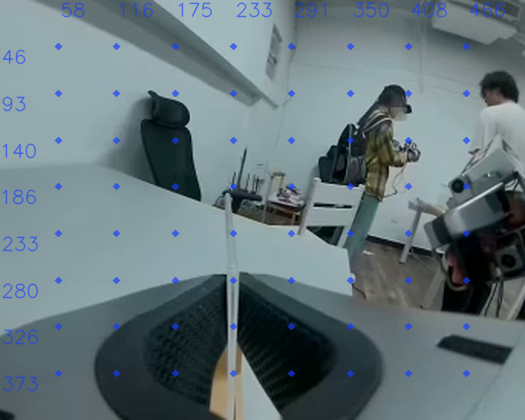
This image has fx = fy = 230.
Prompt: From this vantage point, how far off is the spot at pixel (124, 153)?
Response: About 0.94 m.

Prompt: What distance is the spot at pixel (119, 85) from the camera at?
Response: About 0.77 m from the camera.

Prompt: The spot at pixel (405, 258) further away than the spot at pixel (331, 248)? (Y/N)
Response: Y

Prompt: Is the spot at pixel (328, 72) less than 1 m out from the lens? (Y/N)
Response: N

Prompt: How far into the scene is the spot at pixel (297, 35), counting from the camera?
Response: Somewhere near 2.39 m.

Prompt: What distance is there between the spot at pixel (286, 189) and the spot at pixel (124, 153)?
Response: Looks like 1.55 m.

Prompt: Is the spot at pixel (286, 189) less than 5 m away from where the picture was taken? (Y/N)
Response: Y

